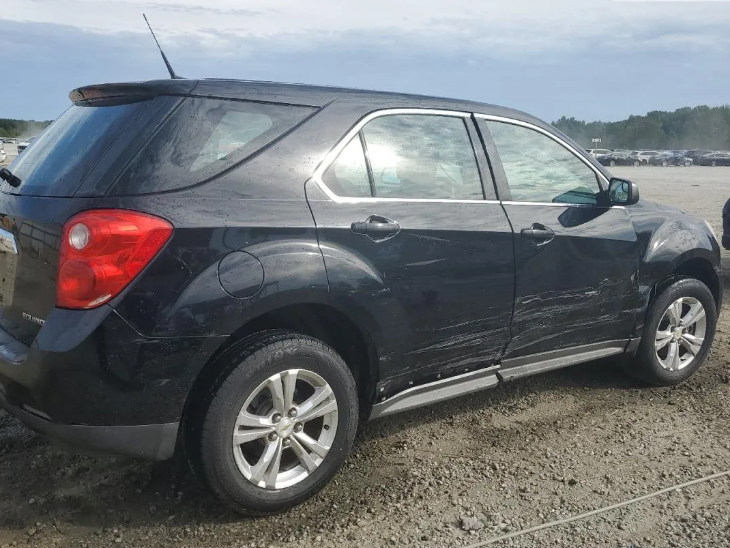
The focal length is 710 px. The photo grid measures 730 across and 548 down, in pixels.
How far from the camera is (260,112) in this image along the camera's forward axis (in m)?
3.11

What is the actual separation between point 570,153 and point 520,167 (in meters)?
0.50

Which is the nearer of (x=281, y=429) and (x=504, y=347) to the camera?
(x=281, y=429)

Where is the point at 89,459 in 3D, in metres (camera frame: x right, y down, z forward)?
(-1.37, 0.92, 3.46)

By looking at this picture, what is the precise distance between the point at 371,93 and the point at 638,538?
7.66 feet

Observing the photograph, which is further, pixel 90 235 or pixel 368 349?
pixel 368 349

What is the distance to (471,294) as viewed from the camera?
3572 mm

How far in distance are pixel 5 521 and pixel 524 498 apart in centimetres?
226

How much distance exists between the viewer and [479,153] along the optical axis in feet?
12.6

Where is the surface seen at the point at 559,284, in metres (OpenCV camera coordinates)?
(1.07, 0.06, 3.98)

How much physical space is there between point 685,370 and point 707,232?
96 cm

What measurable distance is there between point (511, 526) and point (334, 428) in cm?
86

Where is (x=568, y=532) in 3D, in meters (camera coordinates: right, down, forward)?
(0.85, 1.09, 3.00)

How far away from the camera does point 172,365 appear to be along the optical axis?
2.70m

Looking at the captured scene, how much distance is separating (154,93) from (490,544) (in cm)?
231

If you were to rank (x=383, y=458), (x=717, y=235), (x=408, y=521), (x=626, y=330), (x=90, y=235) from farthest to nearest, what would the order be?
(x=717, y=235)
(x=626, y=330)
(x=383, y=458)
(x=408, y=521)
(x=90, y=235)

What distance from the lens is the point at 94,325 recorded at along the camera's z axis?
8.40 ft

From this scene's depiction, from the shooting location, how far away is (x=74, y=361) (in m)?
2.57

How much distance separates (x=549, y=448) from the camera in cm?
382

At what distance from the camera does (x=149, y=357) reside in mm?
2645

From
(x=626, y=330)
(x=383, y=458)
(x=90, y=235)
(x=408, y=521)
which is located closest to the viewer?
(x=90, y=235)

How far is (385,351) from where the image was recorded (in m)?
3.32

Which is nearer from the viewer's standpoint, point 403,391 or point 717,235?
point 403,391
